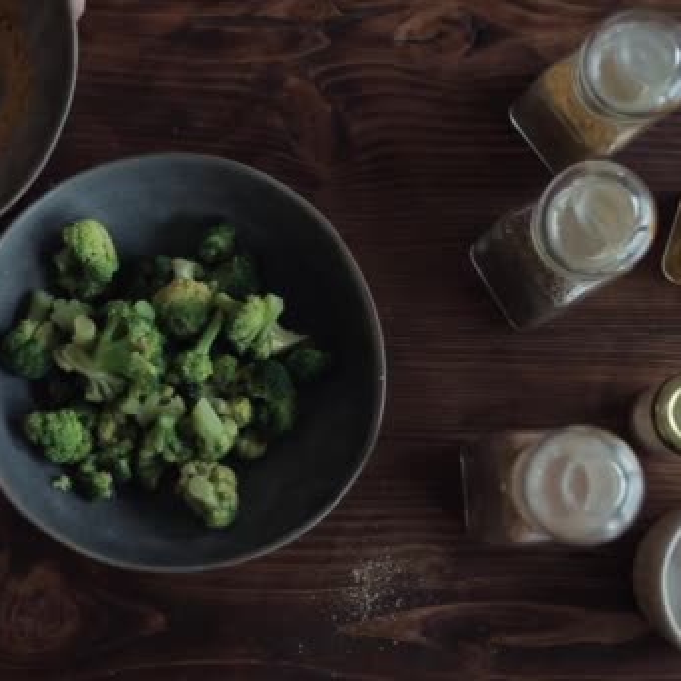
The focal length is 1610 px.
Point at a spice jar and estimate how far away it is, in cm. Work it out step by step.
Position in the image: (566, 241)
Edge pixels: (492, 295), (646, 186)
Apparent size = √((646 − 492)² + (295 − 186)²) = 189 px
Actual size ≈ 9.4 cm
Distance from the camera = focal length × actual size / apparent size = 1610 × 9.4 / 189 = 80.1 cm
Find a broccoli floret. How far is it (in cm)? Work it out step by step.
Position in the image: (118, 351)
Edge pixels: (84, 379), (154, 321)
Apparent size = √((154 − 84)² + (379 − 321)²) = 91 px
Actual size ≈ 4.5 cm
Distance from the camera = focal length × actual size / apparent size = 1610 × 4.5 / 91 = 79.6 cm
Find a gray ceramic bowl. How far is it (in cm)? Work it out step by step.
Position in the image: (178, 227)
Edge pixels: (106, 168), (265, 550)
Apparent size = √((265 − 106)² + (550 − 168)²) = 414 px
Actual size ≈ 21.0 cm
Distance from the camera = focal length × actual size / apparent size = 1610 × 21.0 / 414 = 81.7 cm
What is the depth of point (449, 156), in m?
0.87
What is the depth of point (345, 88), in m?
0.88
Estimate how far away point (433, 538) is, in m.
0.85
